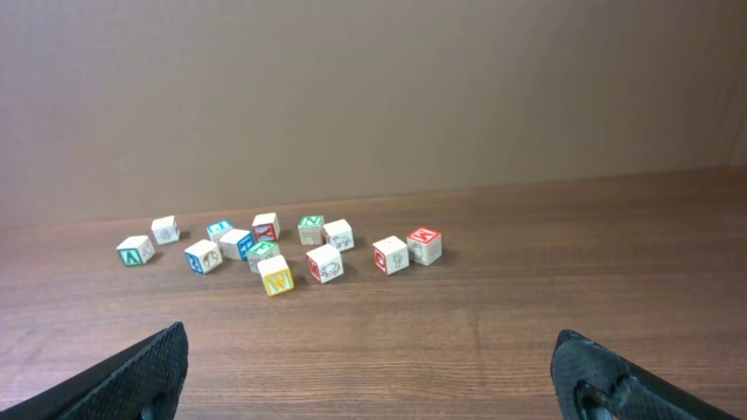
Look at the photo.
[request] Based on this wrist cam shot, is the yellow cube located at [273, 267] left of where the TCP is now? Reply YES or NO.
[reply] YES.
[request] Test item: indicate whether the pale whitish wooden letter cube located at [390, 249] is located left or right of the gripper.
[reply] right
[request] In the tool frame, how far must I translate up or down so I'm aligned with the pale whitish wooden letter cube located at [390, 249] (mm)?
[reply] down: 148
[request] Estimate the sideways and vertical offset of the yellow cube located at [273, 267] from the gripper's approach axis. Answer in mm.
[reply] left: 109, down: 163
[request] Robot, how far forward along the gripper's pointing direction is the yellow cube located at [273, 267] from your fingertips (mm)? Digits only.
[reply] 283
